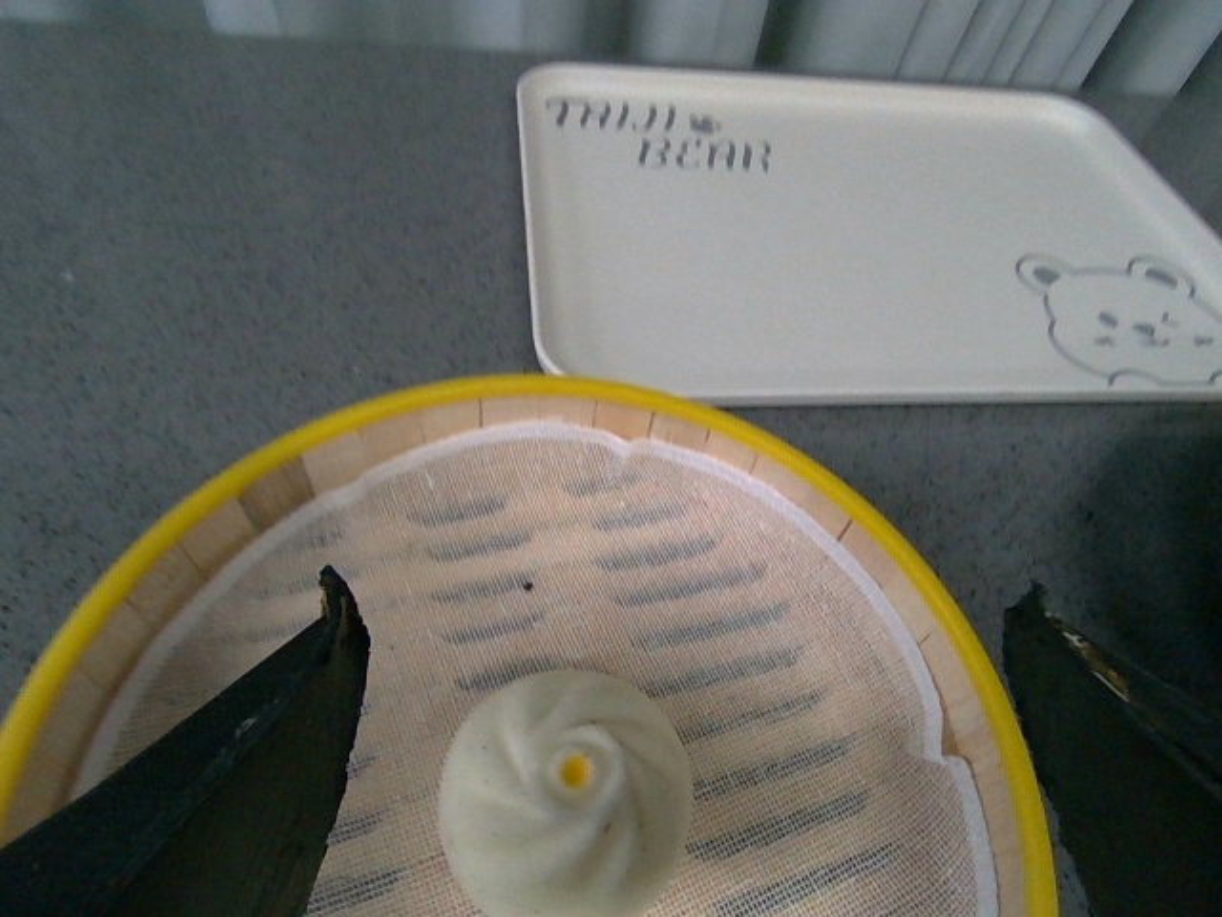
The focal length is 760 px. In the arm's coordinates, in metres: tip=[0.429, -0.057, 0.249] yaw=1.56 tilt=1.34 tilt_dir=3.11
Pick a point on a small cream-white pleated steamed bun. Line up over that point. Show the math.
Small cream-white pleated steamed bun: at (566, 774)
Spot straight below the gripper: (617, 844)
Gap right in the picture ≈ -0.011 m
Gap up in the picture ≈ 0.012 m
Picture right, in the arm's axes = (cos(yaw), sin(yaw)) = (cos(1.56), sin(1.56)) = (0.011, 1.000)
Picture up, in the arm's axes = (-sin(yaw), cos(yaw)) = (-1.000, 0.011)
Move = gap right · picture right + gap up · picture up = -0.011 · (0.011, 1.000) + 0.012 · (-1.000, 0.011) = (-0.012, -0.011) m
Target = tip + move = (0.429, -0.057) + (-0.012, -0.011) = (0.417, -0.068) m
Length of the move = √((-0.012)² + (-0.011)²) = 0.016 m
Already lined up (within 0.02 m)? 0.016 < 0.02, so yes
